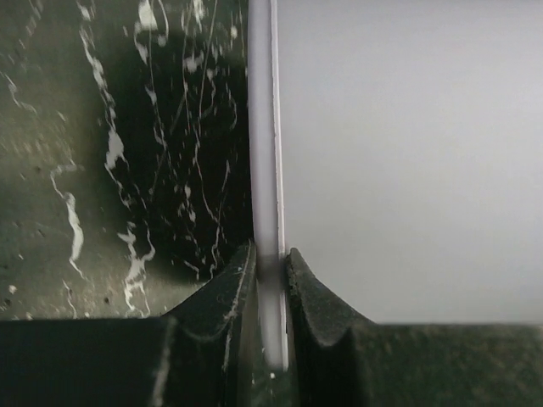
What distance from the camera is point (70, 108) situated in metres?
0.264

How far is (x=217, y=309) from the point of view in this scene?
8.2 cm

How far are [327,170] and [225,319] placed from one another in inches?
3.82

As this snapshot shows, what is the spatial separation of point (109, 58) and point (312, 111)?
19.3cm

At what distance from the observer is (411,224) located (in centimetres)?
18.0

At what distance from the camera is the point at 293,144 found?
0.507 feet

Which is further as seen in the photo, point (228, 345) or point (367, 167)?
point (367, 167)

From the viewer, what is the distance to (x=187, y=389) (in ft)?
0.163

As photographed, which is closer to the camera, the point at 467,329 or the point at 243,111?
the point at 467,329

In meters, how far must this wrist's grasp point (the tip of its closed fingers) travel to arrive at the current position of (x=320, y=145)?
0.051

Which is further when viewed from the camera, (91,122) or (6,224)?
(91,122)

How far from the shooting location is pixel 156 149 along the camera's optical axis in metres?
0.303

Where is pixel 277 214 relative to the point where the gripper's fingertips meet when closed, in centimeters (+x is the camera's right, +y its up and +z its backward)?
(0.2, 1.6, 1.5)

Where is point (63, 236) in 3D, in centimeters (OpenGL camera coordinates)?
(-15.1, -2.4, -26.5)

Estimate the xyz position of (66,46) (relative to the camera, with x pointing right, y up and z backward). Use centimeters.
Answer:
(-14.5, 11.1, -26.0)

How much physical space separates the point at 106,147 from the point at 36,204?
2.46 inches

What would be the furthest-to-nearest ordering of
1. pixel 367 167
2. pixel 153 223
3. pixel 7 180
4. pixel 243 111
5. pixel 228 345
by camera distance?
pixel 243 111, pixel 153 223, pixel 7 180, pixel 367 167, pixel 228 345

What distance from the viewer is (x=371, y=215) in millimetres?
168

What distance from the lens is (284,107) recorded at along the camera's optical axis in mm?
160

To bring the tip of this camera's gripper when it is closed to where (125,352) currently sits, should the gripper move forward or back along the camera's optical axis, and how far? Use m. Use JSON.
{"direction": "back", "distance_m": 0.117}

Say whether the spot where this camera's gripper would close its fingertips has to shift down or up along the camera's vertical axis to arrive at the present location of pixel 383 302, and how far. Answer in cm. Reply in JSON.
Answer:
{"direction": "down", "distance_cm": 2.8}

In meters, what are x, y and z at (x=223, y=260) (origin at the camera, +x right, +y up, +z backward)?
(-0.045, -0.054, -0.347)

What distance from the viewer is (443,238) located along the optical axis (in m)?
0.190

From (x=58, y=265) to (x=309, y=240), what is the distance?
0.673 feet

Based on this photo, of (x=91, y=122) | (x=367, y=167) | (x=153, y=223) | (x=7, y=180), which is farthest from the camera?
(x=153, y=223)

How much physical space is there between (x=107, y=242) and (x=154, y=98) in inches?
4.76

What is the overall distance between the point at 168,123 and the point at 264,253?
21.0cm
